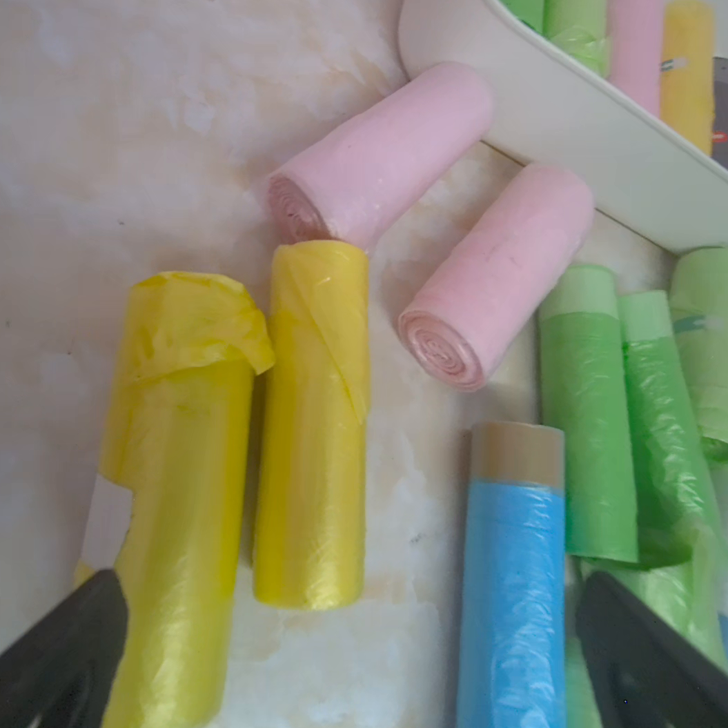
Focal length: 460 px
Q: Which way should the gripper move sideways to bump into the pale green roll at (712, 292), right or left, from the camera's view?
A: right
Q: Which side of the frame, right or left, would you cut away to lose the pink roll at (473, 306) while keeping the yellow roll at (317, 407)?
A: right
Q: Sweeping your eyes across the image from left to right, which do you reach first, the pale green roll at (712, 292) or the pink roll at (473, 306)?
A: the pink roll
